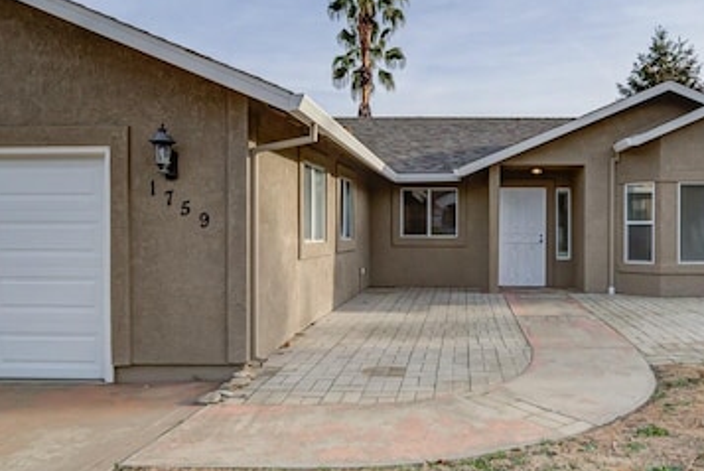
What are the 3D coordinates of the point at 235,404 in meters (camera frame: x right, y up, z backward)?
(-0.96, -1.45, -5.59)

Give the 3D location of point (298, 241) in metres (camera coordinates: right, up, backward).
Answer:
(-0.68, -0.08, -8.73)

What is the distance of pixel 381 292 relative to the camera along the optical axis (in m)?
13.9

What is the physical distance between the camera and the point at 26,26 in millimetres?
6705

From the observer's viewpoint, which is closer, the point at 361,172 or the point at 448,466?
the point at 448,466

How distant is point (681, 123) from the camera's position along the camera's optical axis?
36.6 feet

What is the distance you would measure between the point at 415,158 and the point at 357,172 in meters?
2.04

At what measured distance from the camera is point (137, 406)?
5851 millimetres

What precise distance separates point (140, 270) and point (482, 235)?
9.35 metres

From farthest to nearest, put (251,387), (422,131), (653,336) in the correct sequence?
1. (422,131)
2. (653,336)
3. (251,387)

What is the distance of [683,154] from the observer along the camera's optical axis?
11.4 m

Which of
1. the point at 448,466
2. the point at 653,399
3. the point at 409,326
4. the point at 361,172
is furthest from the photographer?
the point at 361,172

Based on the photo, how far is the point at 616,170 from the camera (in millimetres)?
12414

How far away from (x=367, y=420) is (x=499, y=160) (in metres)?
8.61

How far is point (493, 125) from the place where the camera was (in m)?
17.2

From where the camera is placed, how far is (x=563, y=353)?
6.90 metres

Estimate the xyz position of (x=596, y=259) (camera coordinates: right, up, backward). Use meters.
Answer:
(5.17, -0.50, -12.54)

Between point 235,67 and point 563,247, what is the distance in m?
9.97

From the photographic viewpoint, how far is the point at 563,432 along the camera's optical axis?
442 cm

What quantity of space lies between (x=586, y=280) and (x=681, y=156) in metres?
3.19

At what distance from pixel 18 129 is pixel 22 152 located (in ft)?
0.76

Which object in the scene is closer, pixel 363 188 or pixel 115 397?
pixel 115 397
